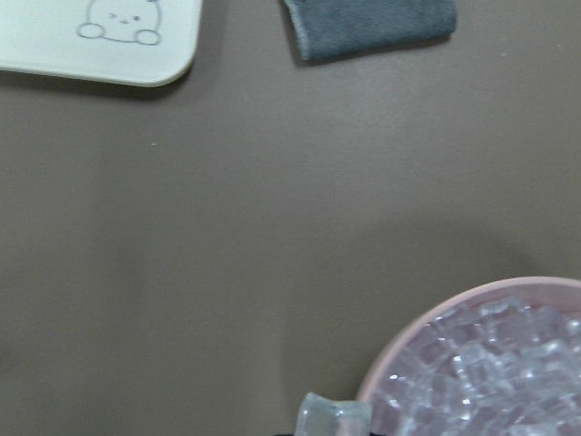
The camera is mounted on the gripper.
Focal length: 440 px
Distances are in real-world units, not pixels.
line length pixel x=50, y=169 to pixel x=330, y=427 = 26.2cm
pixel x=50, y=169 depth estimate = 30.7cm
closest between pixel x=26, y=337 and pixel x=537, y=320 = Pixel x=537, y=320
est. distance pixel x=316, y=70 to pixel x=423, y=374 = 22.2cm
viewer distance to pixel x=316, y=70 = 32.9cm
pixel x=330, y=427 camera distance = 15.0cm
